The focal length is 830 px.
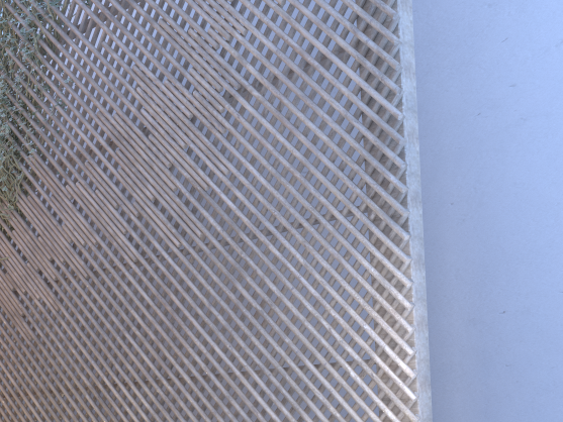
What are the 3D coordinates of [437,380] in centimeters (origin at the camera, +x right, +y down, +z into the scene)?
(99, 102, 522)

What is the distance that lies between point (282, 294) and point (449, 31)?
1869 millimetres

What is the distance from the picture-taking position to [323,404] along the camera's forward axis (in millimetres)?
4452

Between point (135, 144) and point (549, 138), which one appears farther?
point (135, 144)

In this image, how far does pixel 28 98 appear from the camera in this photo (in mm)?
6524

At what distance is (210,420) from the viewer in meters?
5.02

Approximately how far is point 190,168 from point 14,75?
6.73ft

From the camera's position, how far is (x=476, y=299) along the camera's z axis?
5.09 meters

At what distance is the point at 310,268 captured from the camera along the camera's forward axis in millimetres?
4616

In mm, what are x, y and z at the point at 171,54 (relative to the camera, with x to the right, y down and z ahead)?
(-655, -866, 5571)

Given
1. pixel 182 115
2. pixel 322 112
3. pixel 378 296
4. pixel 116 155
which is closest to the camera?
pixel 378 296

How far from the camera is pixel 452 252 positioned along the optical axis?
5260mm

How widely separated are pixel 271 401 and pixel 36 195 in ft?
8.49

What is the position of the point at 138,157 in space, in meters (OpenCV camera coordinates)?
(-0.89, -0.29, 5.61)

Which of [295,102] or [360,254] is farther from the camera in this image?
[295,102]

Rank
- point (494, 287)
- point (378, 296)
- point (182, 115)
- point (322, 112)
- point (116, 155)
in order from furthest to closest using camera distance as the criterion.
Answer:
point (116, 155) > point (182, 115) > point (494, 287) > point (322, 112) > point (378, 296)

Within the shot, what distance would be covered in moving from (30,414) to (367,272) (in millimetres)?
3326

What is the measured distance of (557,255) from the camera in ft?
15.6

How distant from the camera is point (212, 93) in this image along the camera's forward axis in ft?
17.1

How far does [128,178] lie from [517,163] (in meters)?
2.37

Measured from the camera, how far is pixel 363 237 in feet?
14.5

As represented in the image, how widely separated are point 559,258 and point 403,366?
3.89 feet

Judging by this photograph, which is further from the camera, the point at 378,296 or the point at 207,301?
the point at 207,301
